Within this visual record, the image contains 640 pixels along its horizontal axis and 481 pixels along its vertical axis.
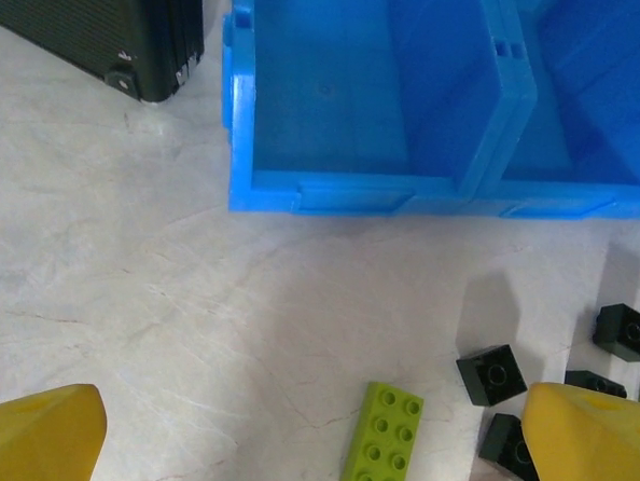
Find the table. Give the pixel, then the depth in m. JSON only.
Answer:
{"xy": [316, 452], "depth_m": 0.255}

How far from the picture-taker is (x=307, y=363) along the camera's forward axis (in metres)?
0.270

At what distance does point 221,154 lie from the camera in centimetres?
30.0

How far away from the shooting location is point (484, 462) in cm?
27.7

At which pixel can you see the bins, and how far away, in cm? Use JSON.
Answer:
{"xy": [332, 95], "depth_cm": 33.3}

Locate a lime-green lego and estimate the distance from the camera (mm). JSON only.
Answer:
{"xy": [380, 436], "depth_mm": 248}

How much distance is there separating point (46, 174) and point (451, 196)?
0.853 feet

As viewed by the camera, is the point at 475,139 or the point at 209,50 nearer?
the point at 475,139

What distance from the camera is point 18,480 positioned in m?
0.066

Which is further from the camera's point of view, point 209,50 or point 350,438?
point 209,50

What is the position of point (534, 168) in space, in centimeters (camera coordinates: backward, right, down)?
(-35.9, 18.1, -6.0)

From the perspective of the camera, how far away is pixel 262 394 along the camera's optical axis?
25.8 cm

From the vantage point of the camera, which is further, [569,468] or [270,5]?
[270,5]

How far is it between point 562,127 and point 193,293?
1.125ft

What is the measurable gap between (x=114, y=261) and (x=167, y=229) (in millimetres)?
38

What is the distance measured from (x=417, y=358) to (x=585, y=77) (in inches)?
10.87

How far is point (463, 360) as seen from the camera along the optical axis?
279 mm

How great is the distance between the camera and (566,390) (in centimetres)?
8.4

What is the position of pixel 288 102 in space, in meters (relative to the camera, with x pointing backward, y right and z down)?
(-0.322, -0.024, -0.104)

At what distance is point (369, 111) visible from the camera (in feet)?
1.104
